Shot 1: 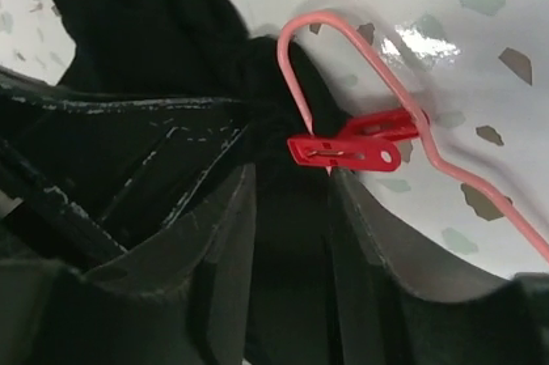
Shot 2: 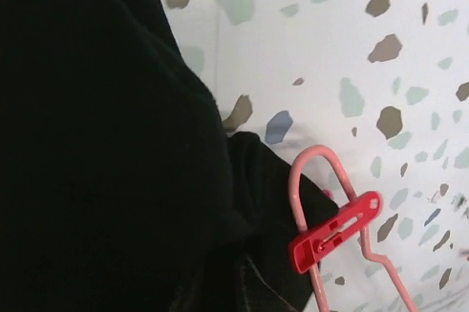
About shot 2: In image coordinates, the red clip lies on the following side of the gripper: right.
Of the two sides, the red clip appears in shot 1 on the right.
